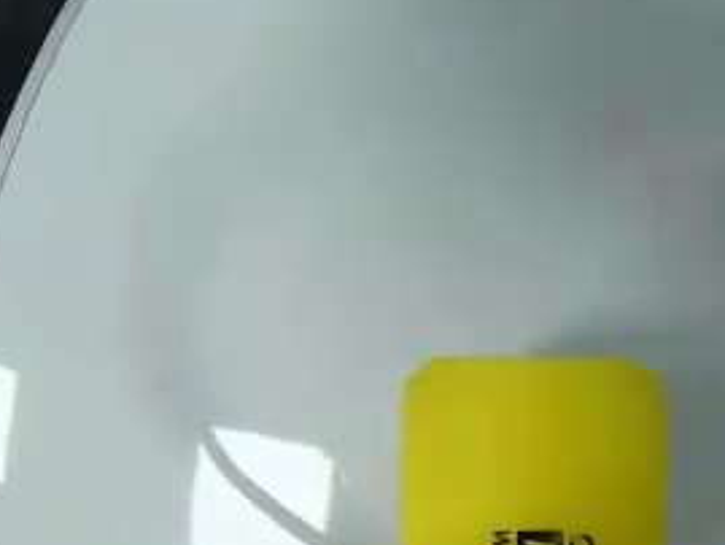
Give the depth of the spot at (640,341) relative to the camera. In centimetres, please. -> 15.9
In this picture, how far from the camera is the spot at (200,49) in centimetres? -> 23.3
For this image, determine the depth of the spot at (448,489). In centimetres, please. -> 8.8
